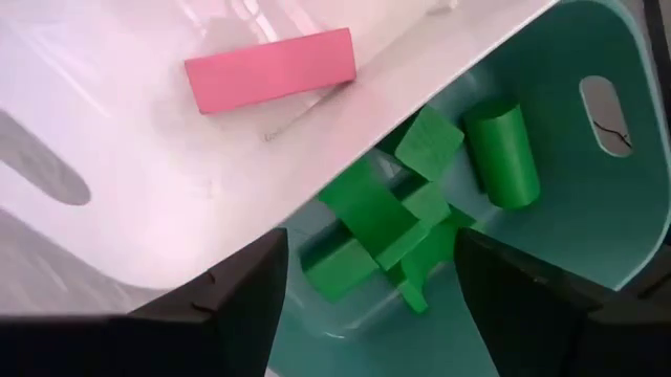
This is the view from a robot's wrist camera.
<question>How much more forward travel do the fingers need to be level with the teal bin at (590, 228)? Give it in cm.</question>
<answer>7.7</answer>
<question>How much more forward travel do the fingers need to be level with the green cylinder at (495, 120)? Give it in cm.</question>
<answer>9.8</answer>
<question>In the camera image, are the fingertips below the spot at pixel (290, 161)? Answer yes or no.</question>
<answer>Yes</answer>
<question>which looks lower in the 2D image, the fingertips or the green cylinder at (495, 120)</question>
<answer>The fingertips</answer>
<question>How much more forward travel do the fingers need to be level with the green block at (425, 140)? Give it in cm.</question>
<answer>7.9</answer>
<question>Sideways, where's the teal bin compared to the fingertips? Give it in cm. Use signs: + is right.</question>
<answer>13.5</answer>
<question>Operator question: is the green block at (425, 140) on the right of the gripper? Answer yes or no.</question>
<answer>Yes</answer>
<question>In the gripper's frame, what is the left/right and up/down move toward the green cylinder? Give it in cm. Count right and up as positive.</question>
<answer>8.0, 2.5</answer>
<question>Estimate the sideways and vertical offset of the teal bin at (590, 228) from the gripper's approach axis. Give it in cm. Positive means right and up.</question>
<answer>13.5, -3.2</answer>
